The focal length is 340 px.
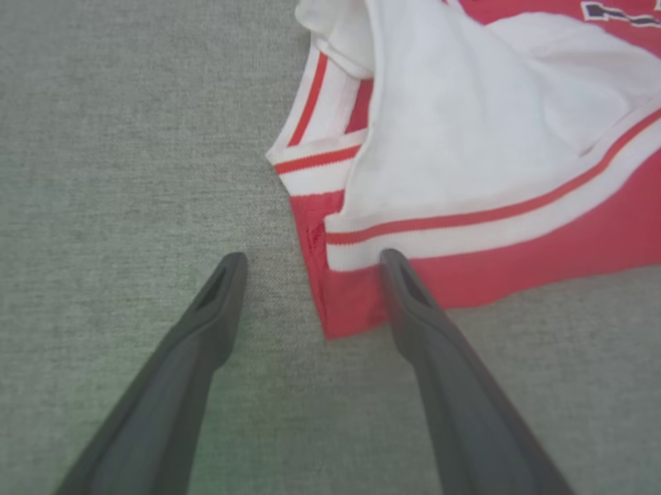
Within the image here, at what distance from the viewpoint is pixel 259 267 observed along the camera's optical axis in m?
0.112

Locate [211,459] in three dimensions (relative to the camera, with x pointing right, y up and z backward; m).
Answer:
(-0.035, -0.062, -0.099)

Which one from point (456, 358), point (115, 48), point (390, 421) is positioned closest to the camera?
point (456, 358)

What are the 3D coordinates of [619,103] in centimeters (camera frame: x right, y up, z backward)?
(11.0, 5.5, -12.2)

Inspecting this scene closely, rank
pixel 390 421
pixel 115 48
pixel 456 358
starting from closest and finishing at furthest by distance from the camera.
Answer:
pixel 456 358 → pixel 390 421 → pixel 115 48

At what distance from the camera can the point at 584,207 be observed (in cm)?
11.5

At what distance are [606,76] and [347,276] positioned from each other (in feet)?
0.415

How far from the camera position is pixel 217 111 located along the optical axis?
0.127 meters

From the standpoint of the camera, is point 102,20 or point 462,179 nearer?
point 462,179

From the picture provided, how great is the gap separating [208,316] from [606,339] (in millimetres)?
130

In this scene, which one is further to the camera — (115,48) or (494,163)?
(115,48)

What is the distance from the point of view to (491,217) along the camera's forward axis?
0.110 m

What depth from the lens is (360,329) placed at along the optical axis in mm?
109

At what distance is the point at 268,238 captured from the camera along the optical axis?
11.5 cm

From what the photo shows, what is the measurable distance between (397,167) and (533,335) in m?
0.073

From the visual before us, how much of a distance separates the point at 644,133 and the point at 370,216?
111 mm

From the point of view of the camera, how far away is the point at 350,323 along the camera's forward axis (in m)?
0.108

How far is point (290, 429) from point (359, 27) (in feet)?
0.448

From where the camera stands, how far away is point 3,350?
0.329ft

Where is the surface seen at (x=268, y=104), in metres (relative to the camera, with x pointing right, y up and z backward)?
(-0.024, 0.056, -0.129)

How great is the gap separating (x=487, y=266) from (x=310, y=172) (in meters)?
0.068

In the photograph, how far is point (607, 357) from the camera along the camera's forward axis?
0.113 meters

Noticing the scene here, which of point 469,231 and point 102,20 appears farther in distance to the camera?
point 102,20
